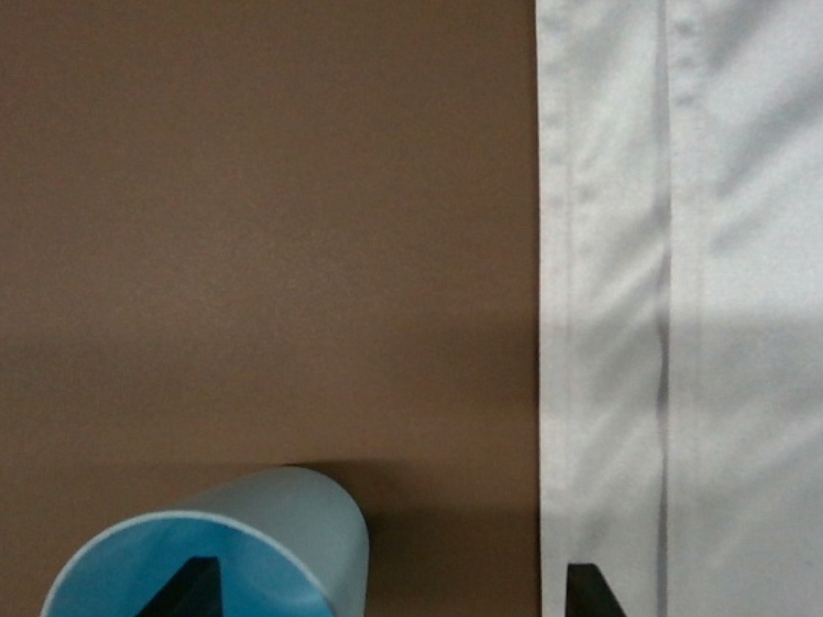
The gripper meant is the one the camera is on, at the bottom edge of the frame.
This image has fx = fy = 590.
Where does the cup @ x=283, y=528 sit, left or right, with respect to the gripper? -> Left!
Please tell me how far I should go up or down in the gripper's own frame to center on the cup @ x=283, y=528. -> Should be 2.5 centimetres up.
